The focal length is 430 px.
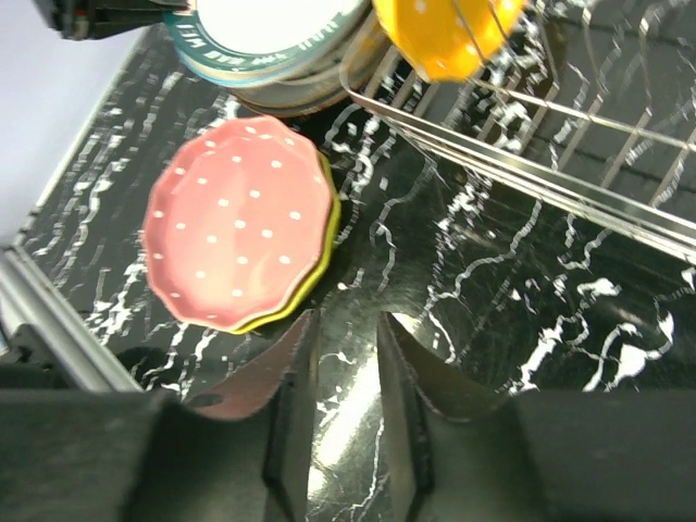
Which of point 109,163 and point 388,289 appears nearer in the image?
point 388,289

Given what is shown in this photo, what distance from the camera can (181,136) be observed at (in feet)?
1.634

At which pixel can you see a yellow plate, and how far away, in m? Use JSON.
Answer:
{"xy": [327, 252], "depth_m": 0.345}

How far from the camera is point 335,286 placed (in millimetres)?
362

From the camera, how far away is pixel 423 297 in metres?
0.328

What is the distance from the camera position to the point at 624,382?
0.260 metres

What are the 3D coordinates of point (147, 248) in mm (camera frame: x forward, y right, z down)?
(406, -196, -17)

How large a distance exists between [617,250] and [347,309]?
199 mm

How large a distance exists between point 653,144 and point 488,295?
0.492 ft

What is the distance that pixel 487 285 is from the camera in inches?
12.21

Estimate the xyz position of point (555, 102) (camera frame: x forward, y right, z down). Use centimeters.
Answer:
(32.3, 15.5, -12.5)

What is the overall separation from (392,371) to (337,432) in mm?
239

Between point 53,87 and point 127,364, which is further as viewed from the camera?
point 53,87

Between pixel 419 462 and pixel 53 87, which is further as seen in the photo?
pixel 53 87

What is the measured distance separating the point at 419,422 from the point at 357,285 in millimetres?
283

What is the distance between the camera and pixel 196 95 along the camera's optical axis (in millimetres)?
506

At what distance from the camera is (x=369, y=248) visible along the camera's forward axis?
14.09 inches

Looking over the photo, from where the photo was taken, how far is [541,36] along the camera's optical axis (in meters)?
0.341
